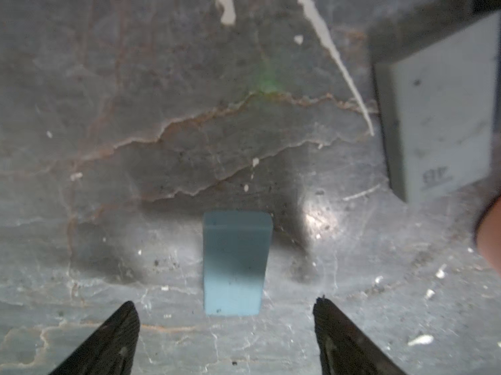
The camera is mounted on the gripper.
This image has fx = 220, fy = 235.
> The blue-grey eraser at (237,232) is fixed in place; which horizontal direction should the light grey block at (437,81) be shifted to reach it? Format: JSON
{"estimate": "left"}
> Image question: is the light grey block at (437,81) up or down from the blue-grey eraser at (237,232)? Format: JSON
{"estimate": "up"}
